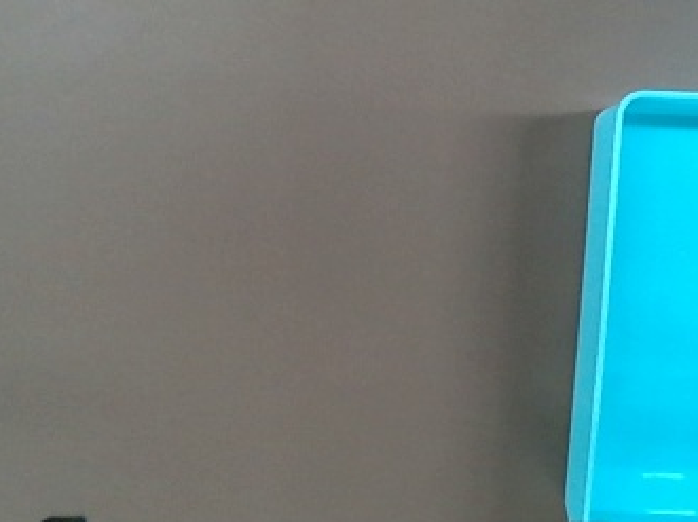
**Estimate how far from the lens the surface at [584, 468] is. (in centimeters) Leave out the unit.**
52.5

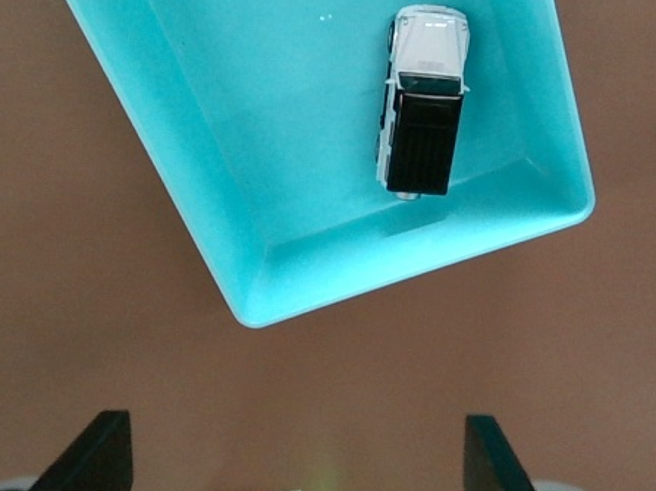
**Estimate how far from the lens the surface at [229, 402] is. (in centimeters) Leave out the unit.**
54.5

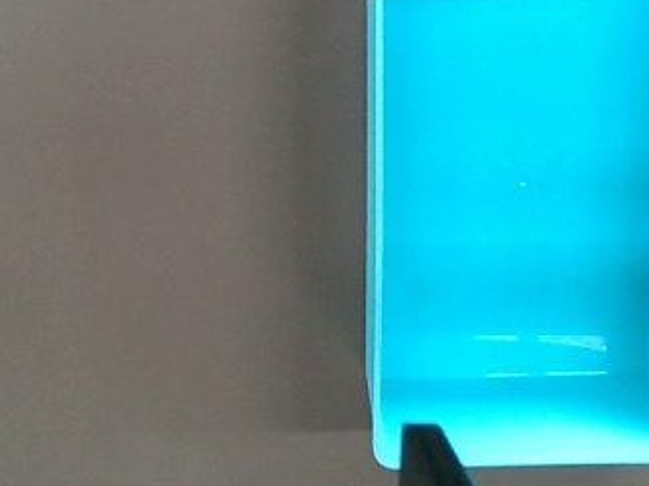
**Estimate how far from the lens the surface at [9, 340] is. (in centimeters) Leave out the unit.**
58.8

